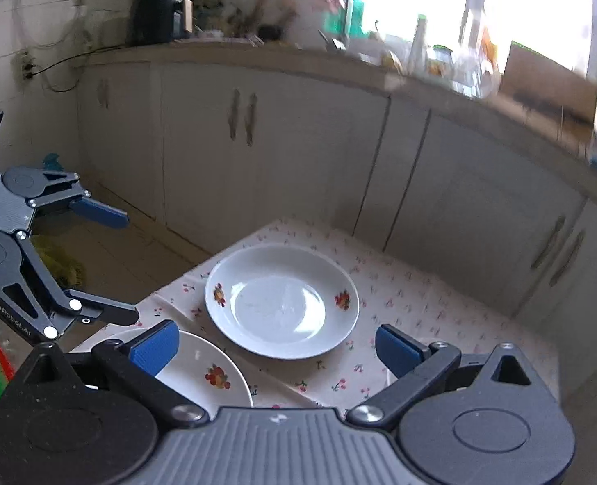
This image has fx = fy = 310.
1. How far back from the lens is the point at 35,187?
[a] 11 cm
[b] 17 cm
[b] 17 cm
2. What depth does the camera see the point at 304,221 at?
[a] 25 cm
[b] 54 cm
[b] 54 cm
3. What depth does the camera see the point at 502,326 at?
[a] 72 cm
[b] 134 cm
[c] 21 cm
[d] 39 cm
[d] 39 cm
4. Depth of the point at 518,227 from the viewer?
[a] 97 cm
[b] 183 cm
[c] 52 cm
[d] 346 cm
[c] 52 cm
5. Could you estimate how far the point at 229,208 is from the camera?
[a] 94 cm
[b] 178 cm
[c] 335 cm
[a] 94 cm
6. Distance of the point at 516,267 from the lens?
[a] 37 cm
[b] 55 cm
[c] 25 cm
[b] 55 cm
